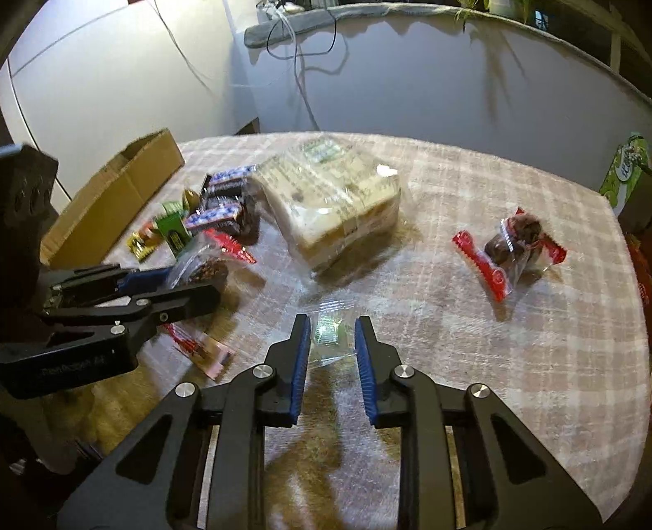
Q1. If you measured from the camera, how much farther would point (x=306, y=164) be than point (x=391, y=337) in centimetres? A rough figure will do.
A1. 5cm

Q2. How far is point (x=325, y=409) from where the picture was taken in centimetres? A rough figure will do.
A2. 12cm

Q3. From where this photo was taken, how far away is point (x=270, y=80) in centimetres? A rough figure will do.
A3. 61cm

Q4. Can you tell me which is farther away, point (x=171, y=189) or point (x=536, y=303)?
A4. point (x=171, y=189)

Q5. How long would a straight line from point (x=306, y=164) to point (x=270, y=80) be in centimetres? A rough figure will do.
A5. 66cm

